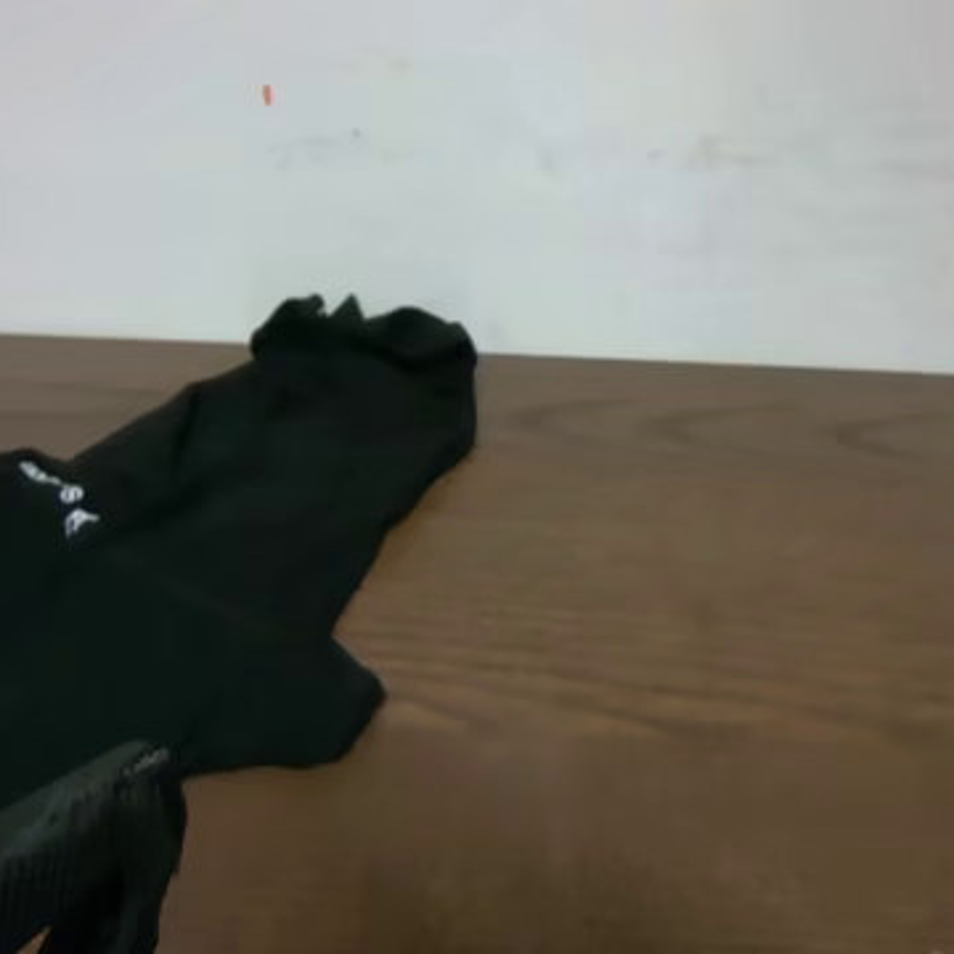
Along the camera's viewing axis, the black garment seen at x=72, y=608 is 34cm out.
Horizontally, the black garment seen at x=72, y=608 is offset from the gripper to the left.
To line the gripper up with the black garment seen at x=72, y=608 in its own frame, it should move 21cm left and 13cm down.
